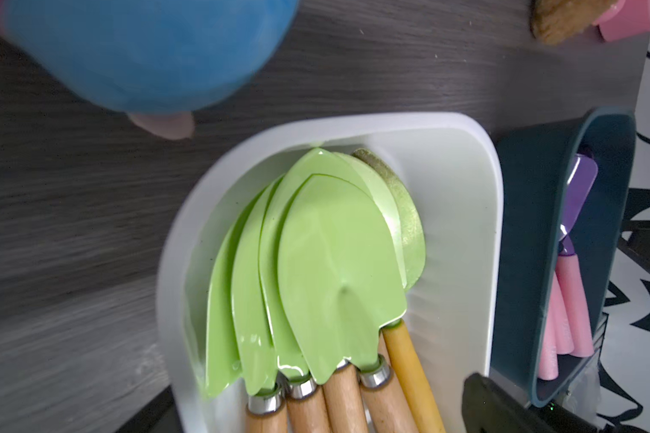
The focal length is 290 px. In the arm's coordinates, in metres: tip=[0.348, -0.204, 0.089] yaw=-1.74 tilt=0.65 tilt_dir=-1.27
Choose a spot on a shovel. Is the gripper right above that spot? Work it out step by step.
Shovel: at (339, 277)
Going straight down, the gripper lands at: (289, 354)
Error right in the picture ≈ 0.024 m
Error up in the picture ≈ 0.026 m
Picture right, in the arm's axes = (cos(yaw), sin(yaw)) = (cos(-1.74), sin(-1.74)) = (-0.168, -0.986)
Picture up, in the arm's axes = (-sin(yaw), cos(yaw)) = (0.986, -0.168)
Move = error right · picture right + error up · picture up = 0.024 · (-0.168, -0.986) + 0.026 · (0.986, -0.168) = (0.022, -0.028) m
Goal = tip + move = (0.348, -0.204) + (0.022, -0.028) = (0.370, -0.232) m
Length of the move = √(0.022² + (-0.028)²) = 0.036 m
Lined up (within 0.02 m)? 0.036 ≥ 0.02, so no
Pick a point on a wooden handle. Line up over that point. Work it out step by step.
Wooden handle: at (342, 396)
Going straight down, the gripper lands at: (289, 354)
Error right in the picture ≈ 0.037 m
Error up in the picture ≈ -0.043 m
Picture right, in the arm's axes = (cos(yaw), sin(yaw)) = (cos(-1.74), sin(-1.74)) = (-0.168, -0.986)
Picture up, in the arm's axes = (-sin(yaw), cos(yaw)) = (0.986, -0.168)
Move = error right · picture right + error up · picture up = 0.037 · (-0.168, -0.986) + (-0.043) · (0.986, -0.168) = (-0.049, -0.029) m
Goal = tip + move = (0.348, -0.204) + (-0.049, -0.029) = (0.299, -0.233) m
Length of the move = √((-0.049)² + (-0.029)²) = 0.057 m
Already lined up (within 0.02 m)? 0.057 ≥ 0.02, so no
